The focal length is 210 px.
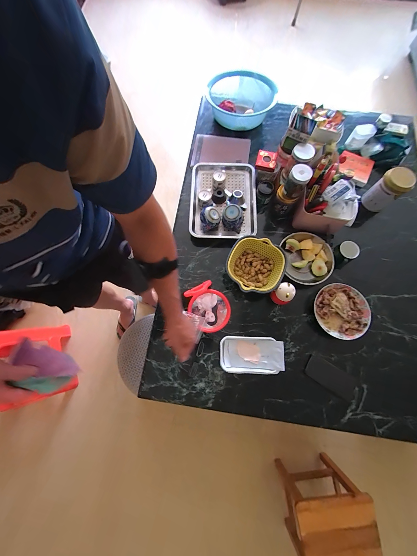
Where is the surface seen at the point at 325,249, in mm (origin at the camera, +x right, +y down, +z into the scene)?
(449, -108, 791)

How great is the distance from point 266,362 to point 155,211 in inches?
22.80

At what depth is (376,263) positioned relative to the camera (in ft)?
2.650

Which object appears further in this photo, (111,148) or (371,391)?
(371,391)

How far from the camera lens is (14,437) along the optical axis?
137.6 cm

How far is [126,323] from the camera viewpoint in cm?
116.9

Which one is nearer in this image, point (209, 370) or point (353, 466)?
point (209, 370)

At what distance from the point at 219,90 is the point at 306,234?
0.985 m

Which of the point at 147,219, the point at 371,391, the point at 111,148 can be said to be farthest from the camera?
the point at 371,391

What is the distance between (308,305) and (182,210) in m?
0.640

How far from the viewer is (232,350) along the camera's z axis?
702 mm

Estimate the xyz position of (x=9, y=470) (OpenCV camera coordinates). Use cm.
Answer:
(-126.2, 122.2, 131.4)

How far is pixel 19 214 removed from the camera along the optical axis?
0.632 feet

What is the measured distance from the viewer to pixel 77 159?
195mm

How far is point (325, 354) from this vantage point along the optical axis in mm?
715

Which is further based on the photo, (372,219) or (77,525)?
(77,525)

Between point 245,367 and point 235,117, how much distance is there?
101.5 cm

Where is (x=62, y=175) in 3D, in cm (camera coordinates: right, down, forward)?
(-12.7, -8.9, 18.0)

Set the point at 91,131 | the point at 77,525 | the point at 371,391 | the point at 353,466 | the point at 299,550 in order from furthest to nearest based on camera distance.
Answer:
the point at 77,525, the point at 353,466, the point at 299,550, the point at 371,391, the point at 91,131

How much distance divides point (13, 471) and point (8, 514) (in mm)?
196

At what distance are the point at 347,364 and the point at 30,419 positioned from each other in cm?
199.3

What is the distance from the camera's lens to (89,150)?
0.610 feet

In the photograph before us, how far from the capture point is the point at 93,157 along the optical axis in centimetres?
19.4
